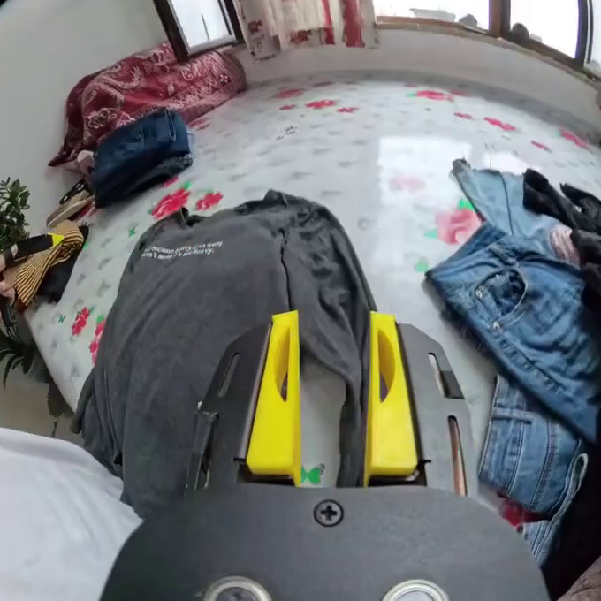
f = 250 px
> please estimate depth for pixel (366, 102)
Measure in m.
Roughly 0.841 m
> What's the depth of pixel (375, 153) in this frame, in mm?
Roughly 571 mm
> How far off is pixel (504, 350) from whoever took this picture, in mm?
Roughly 229 mm
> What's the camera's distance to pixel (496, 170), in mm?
Roughly 454 mm
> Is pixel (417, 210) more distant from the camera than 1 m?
No
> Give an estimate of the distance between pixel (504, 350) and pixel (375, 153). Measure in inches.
Roughly 22.1 in
